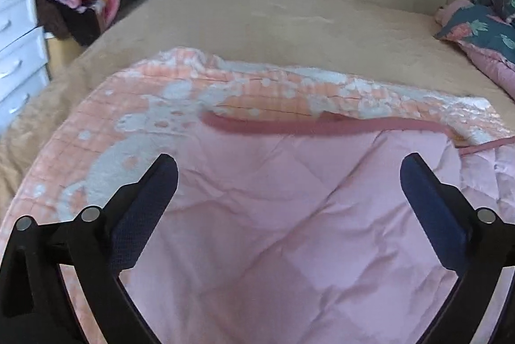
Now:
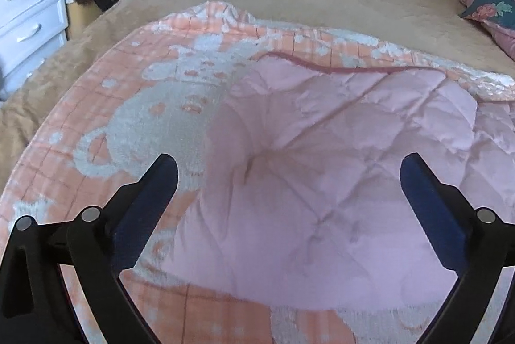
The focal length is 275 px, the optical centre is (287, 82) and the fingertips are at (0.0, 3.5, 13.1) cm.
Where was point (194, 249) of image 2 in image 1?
[172, 289]
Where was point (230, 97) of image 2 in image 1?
[198, 149]
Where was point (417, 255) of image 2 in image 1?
[389, 297]
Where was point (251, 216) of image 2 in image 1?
[228, 265]
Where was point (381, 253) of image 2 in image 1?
[355, 299]
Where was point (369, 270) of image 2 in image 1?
[345, 313]
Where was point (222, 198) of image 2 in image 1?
[198, 248]
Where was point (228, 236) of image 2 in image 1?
[206, 281]
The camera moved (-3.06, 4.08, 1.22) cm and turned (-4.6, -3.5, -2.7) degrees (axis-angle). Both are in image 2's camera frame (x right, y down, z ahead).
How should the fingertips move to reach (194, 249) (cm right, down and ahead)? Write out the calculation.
In image 1: (172, 289)
Lens distortion: too large to triangulate
Estimated depth ≈ 15.8 cm
Right of the camera ≈ -6.5 cm
Down from the camera ≈ 11.6 cm
Offset = (right, down, depth) - fingertips = (-6.5, 11.6, 15.8) - (0.0, 3.5, 13.1) = (-6.5, 8.1, 2.7) cm
Between the fingers? no
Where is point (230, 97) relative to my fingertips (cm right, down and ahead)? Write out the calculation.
In image 1: (198, 149)
Lens distortion: too large to triangulate
Estimated depth ≈ 28.6 cm
Right of the camera = (x - centre x) * depth / focal length = (230 - 287) * 28.6 / 275 = -5.9 cm
Down from the camera = (y - centre y) * depth / focal length = (97 - 82) * 28.6 / 275 = 1.6 cm
Offset = (right, down, depth) - fingertips = (-5.9, 1.6, 28.6) - (0.0, 3.5, 13.1) = (-5.9, -1.9, 15.5) cm
Between the fingers? no
